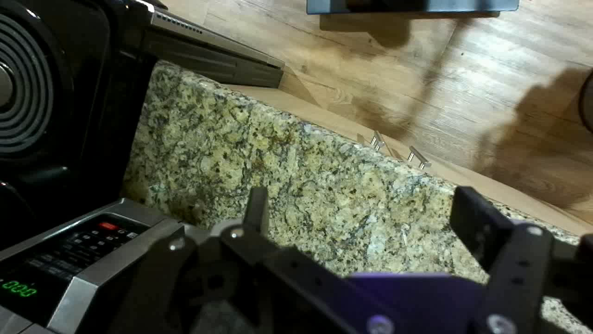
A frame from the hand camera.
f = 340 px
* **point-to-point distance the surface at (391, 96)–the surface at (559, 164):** 0.627 m
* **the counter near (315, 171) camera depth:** 0.481 m
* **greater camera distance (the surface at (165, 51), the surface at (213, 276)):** the surface at (165, 51)
